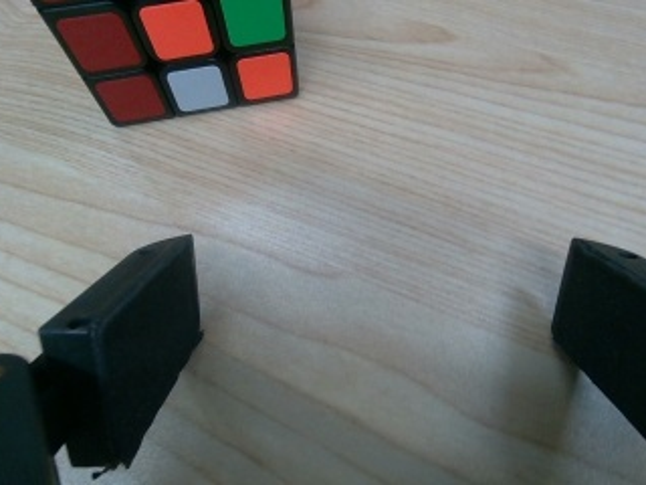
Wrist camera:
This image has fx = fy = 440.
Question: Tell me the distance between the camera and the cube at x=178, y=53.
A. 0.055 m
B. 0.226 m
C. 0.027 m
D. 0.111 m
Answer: D

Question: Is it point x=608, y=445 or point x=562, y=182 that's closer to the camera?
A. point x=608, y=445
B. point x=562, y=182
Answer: A

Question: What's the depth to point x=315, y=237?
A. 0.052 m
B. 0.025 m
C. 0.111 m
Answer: C

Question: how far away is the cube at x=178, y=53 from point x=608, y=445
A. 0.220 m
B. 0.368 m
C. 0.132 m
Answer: C

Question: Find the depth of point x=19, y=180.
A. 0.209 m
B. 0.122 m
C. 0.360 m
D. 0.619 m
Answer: B

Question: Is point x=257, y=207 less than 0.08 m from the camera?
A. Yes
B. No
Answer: B

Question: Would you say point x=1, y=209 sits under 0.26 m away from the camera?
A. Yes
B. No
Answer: A

